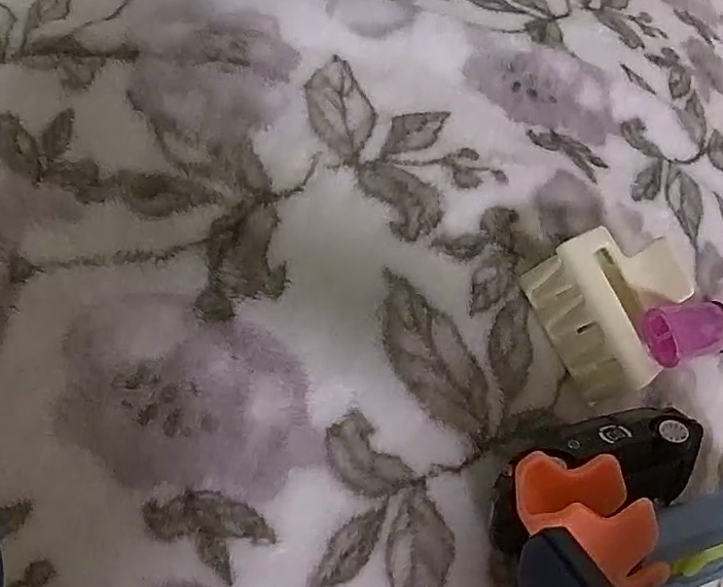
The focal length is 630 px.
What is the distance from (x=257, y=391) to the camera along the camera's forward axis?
176 mm

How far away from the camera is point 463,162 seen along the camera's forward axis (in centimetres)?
22.7

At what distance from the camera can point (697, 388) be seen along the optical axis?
22.4 centimetres

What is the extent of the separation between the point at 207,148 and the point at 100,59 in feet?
0.187

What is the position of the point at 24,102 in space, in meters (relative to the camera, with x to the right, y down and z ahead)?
(-0.114, -0.070, 0.190)

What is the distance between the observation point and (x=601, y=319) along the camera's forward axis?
0.607 ft

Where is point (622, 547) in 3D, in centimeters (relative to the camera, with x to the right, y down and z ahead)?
(7.0, 6.3, 14.4)

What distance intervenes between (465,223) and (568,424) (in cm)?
7.6

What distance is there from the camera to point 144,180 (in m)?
0.191

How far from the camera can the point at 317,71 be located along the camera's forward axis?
22.4 cm

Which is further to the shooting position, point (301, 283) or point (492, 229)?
point (492, 229)

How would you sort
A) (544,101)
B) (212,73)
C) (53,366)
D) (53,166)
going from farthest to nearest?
(544,101) → (212,73) → (53,166) → (53,366)

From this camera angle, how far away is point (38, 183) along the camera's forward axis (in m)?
0.181

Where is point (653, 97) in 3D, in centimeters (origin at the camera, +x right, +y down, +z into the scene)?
(13.8, -9.2, 26.2)

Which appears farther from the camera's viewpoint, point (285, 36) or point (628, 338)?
point (285, 36)

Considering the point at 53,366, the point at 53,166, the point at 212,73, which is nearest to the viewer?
the point at 53,366

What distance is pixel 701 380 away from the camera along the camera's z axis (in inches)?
8.88

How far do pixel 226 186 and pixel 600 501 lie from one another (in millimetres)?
146

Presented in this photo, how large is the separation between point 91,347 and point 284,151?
9.1 centimetres

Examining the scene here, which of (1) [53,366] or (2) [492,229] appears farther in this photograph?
(2) [492,229]

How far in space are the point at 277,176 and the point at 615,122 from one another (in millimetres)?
156

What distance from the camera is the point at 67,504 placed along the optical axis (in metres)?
0.149

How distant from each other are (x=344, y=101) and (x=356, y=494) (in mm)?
136
